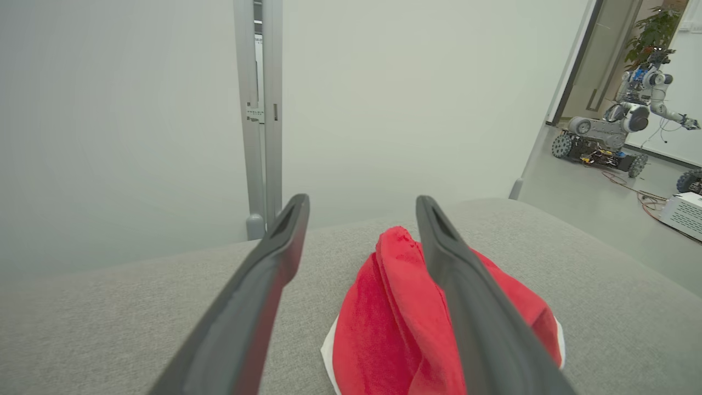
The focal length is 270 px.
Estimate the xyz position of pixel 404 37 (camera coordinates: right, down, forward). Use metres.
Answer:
(0.120, -0.343, 0.595)

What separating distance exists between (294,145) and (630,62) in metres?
4.215

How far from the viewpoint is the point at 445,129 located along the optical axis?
2.519 ft

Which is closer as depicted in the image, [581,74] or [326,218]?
[326,218]

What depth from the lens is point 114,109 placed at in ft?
1.431

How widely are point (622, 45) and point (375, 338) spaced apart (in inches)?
175.16

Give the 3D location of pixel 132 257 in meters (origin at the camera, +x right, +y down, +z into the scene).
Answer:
(-0.469, 0.147, 0.556)

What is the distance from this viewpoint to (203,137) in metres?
0.516

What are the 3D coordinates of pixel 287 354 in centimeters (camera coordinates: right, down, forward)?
(-5.4, 13.9, 22.2)

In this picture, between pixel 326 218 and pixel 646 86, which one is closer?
pixel 326 218

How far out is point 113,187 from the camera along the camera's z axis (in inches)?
19.12

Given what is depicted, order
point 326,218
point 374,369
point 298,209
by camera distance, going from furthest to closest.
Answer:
point 326,218 > point 374,369 > point 298,209

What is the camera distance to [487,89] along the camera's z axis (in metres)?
0.765

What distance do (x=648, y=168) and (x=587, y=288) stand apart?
8.831 ft

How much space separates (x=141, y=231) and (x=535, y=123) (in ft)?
3.934

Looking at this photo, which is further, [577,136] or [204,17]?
[577,136]

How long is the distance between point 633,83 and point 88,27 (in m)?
2.806

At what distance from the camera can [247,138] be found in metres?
0.555

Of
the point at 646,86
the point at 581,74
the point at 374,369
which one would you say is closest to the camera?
the point at 374,369

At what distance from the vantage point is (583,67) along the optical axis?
3.073 m

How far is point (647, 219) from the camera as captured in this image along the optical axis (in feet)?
4.726

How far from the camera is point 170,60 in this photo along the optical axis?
1.446 ft

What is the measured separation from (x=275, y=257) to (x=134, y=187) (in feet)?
1.905
